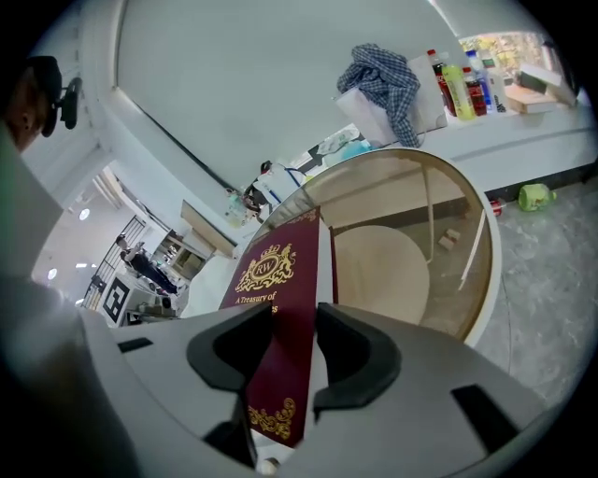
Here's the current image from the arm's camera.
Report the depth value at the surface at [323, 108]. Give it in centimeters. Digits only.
51.0

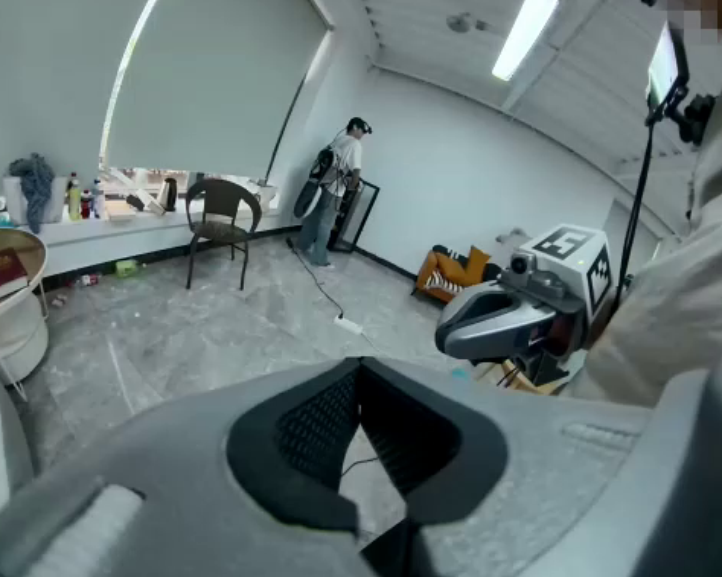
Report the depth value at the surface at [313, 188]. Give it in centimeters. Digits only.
249.2

